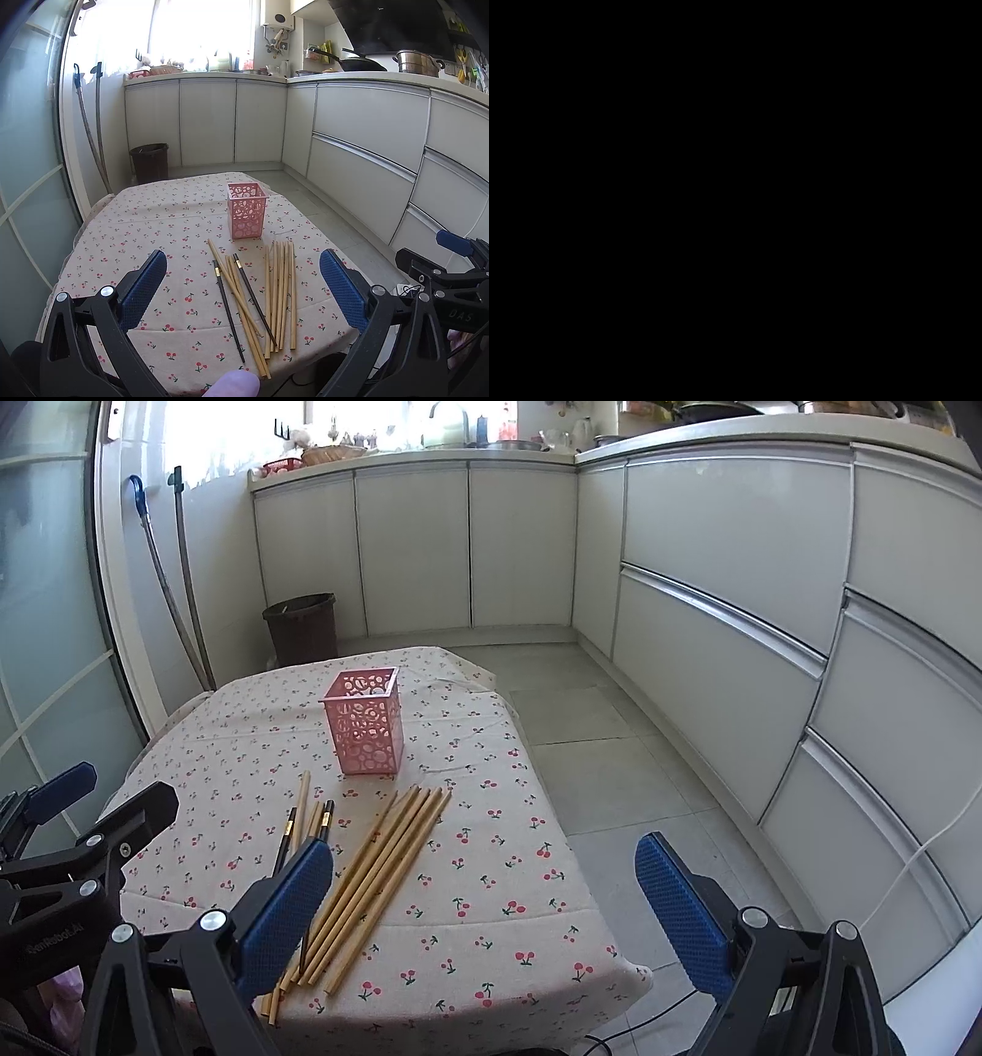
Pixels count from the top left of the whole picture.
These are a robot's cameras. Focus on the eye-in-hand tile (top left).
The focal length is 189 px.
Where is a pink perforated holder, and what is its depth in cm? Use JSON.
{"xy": [247, 214], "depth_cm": 38.3}
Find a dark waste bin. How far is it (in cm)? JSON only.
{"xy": [150, 162], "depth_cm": 99.8}
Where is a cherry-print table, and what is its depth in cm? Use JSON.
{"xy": [137, 226], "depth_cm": 42.5}
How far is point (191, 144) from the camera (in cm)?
129.8
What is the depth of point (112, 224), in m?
0.418
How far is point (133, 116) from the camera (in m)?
1.068
